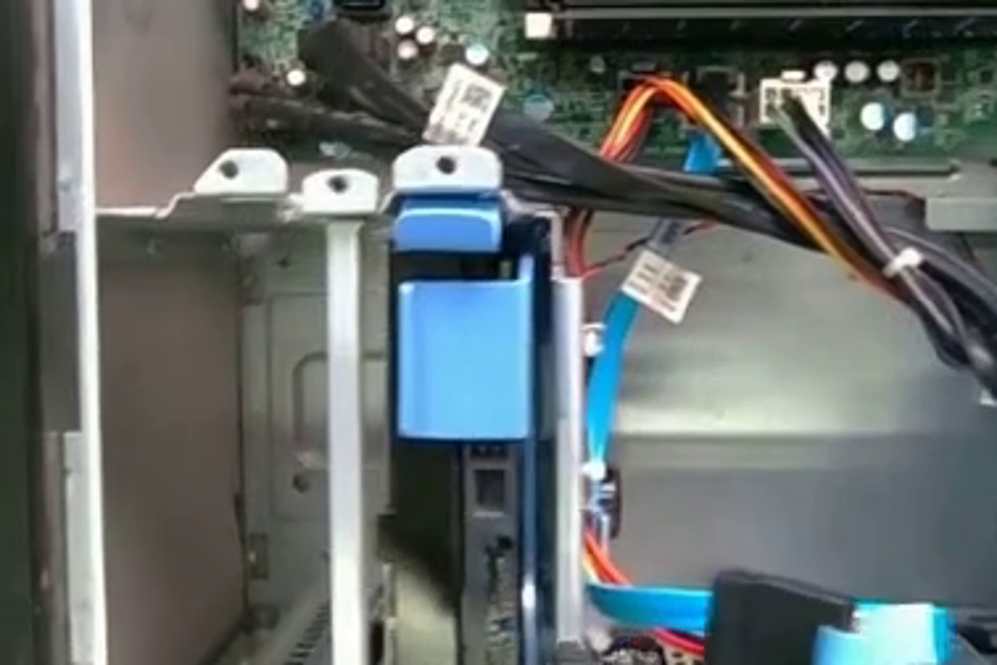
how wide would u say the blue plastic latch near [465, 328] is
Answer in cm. Approximately 2.2 cm.
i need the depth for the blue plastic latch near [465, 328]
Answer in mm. Approximately 172 mm.
